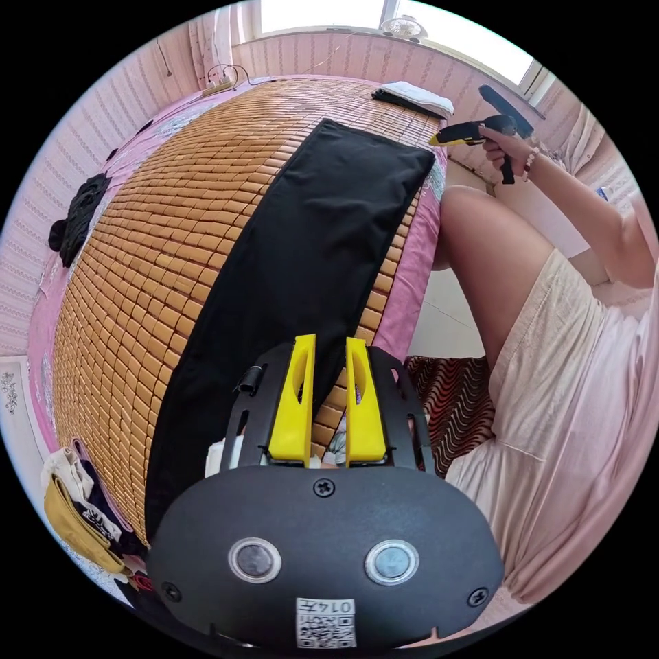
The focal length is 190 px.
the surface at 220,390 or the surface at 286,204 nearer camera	The surface at 220,390
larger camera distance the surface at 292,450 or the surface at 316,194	The surface at 316,194
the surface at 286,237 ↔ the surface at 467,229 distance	289mm
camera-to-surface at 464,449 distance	248mm
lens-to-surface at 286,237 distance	227mm
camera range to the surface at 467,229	247mm
